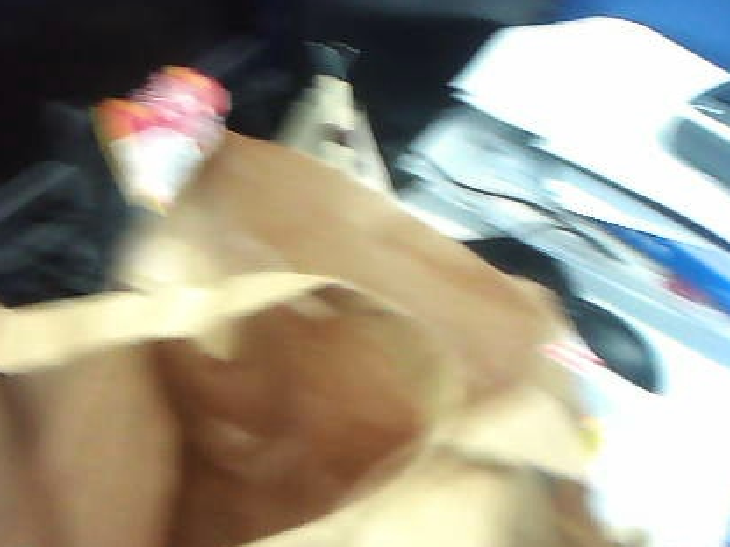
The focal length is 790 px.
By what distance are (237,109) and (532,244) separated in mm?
292

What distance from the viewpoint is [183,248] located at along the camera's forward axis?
0.33m

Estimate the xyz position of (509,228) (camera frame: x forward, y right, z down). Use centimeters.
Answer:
(74.0, 13.6, -4.2)

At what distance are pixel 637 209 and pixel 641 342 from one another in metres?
0.11

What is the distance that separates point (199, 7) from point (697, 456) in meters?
0.49

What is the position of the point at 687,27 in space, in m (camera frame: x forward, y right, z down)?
(0.809, 0.338, -0.259)

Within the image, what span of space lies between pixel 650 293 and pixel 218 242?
0.47 m

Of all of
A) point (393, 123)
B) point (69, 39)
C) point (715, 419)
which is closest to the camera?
point (69, 39)

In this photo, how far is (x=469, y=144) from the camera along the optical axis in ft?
2.59

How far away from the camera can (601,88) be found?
73.1cm

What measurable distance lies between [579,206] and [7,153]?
43.3 centimetres

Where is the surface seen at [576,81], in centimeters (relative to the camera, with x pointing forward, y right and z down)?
(73.7, 20.0, -18.2)

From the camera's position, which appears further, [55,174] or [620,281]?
[620,281]

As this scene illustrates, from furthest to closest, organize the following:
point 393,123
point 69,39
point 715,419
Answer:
point 393,123 > point 715,419 > point 69,39

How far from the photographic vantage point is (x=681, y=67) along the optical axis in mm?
785

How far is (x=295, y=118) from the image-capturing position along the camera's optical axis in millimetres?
647

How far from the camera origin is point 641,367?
0.62 meters

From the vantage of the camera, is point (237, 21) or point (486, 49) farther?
point (486, 49)

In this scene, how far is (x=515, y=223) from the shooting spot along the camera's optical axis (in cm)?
73.6

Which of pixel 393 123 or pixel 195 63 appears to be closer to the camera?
pixel 195 63

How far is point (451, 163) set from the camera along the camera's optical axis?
777 mm

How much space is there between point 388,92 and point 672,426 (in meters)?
0.39

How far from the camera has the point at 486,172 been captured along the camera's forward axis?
75.6 centimetres
